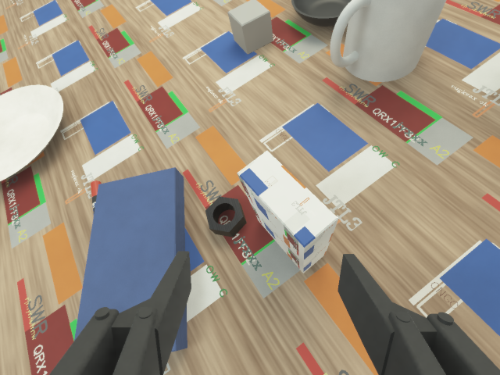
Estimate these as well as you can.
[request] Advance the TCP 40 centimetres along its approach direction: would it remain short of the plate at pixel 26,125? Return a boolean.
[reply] False
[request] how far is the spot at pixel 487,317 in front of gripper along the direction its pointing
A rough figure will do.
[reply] 3 centimetres.
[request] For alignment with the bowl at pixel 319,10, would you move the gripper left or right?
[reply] Right.
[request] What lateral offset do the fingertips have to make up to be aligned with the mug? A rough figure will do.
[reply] 12 centimetres to the right.
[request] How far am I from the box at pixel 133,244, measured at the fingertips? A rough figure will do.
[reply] 15 centimetres.
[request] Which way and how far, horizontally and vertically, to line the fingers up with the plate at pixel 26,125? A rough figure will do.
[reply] 32 centimetres to the left and 6 centimetres up.
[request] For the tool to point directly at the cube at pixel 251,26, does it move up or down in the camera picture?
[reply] Up.
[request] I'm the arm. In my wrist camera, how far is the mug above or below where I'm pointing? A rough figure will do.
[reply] 15 centimetres up.
